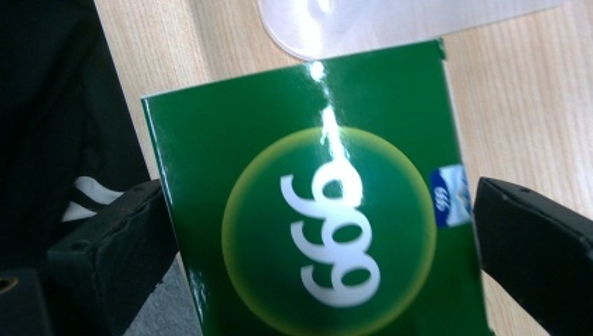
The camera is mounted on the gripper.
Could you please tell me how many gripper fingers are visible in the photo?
There are two gripper fingers visible.
The green box @ column 280, row 140 is how far from the camera? Tell me briefly.
0.074 m, roughly.
Point column 466, row 322 or point column 84, row 16: which one is farther away from the camera? Tell me briefly.
Farther: point column 84, row 16
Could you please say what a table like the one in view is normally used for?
A table is normally used for putting things on, such as when working or eating.
Distance of point column 456, row 72 from the lens? Tell me briefly.
I'd say 0.157 m.
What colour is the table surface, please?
Light wood brown.
How far does point column 472, row 21 lie from the point of view of this shot? Tell me briefly.
Roughly 0.156 m.
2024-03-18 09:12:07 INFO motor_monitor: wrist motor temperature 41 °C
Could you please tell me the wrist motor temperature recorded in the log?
41 °C
